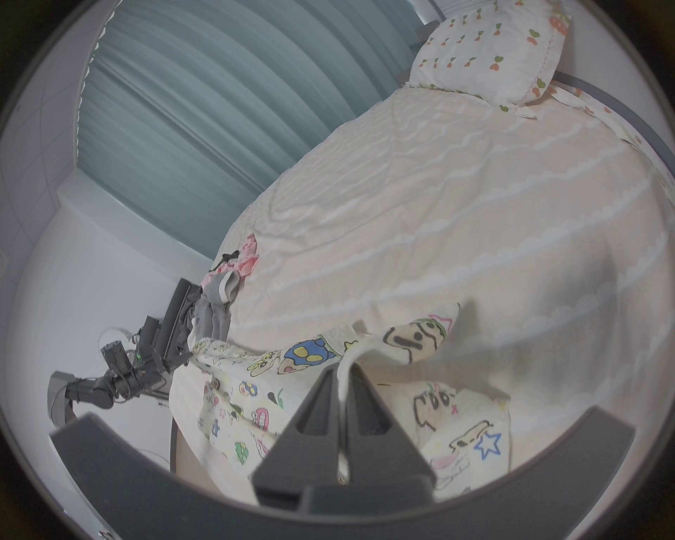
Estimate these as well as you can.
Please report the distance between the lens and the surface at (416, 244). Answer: Somewhere near 22.0 centimetres.
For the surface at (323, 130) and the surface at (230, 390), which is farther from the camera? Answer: That's the surface at (323, 130).
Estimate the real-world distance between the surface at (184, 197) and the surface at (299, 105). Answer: ~151.0 centimetres
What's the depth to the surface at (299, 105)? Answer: Somewhere near 92.1 centimetres.
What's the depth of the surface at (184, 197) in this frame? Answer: Estimated at 148.7 centimetres.
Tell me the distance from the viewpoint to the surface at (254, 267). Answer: It's about 55.2 centimetres away.
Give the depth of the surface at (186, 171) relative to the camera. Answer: Close to 124.4 centimetres.
